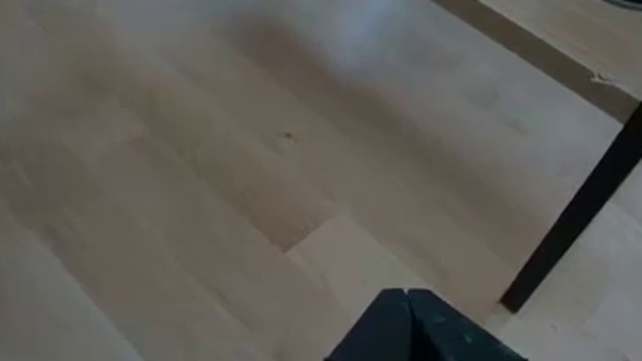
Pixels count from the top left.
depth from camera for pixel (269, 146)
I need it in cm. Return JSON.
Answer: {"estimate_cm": 35.3}
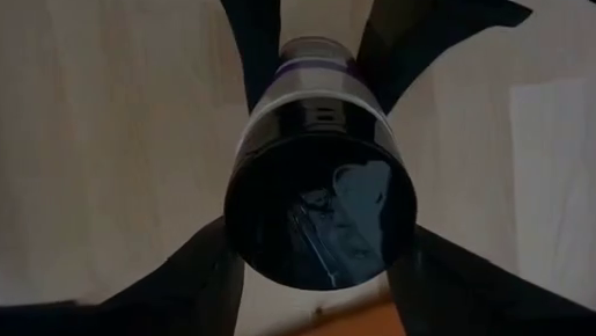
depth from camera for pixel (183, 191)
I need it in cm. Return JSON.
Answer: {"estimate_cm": 22.3}
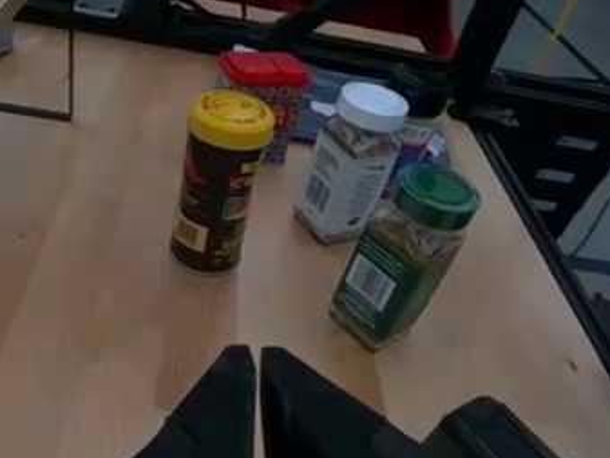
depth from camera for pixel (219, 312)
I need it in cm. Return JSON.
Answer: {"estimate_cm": 35.8}
